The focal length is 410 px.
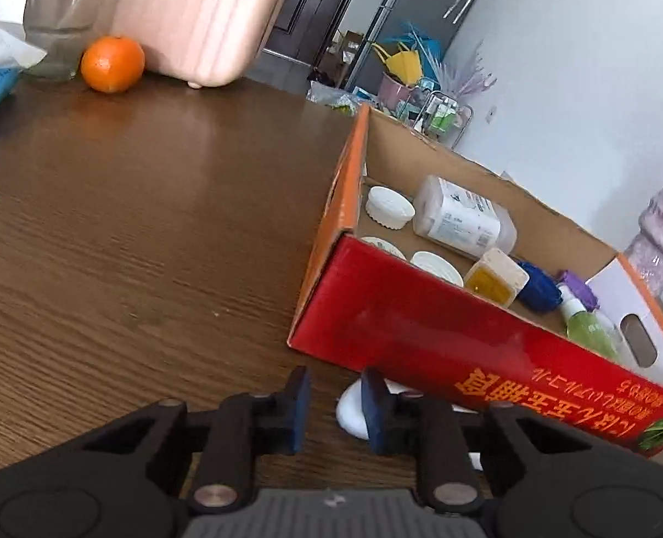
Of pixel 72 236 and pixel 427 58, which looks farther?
pixel 427 58

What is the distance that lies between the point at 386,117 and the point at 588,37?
1381 millimetres

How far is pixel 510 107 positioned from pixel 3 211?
5.892 feet

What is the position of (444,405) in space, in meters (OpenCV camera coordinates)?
(0.029, 0.035, 0.099)

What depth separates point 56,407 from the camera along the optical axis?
12.0 centimetres

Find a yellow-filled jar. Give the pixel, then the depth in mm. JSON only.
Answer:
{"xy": [495, 276], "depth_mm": 271}

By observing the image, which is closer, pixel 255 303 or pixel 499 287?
pixel 255 303

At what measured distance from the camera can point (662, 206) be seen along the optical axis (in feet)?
1.583

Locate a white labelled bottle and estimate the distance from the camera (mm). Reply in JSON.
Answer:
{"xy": [466, 215], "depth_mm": 309}

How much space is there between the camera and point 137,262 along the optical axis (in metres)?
0.190

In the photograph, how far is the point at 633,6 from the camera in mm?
862

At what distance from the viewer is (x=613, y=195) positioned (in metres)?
0.893

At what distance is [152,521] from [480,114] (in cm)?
204.5

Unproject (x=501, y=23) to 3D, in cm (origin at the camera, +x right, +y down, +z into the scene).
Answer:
(91.9, -134.4, 180.4)

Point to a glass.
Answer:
(60, 23)

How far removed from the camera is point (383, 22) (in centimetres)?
241.6

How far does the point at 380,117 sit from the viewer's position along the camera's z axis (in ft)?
1.078

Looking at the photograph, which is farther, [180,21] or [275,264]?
[180,21]

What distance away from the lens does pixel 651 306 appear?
30.3cm

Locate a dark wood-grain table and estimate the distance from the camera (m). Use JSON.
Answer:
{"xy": [119, 237], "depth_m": 0.196}

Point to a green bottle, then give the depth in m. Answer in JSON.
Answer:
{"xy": [586, 325], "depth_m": 0.290}

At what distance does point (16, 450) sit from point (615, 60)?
4.975ft
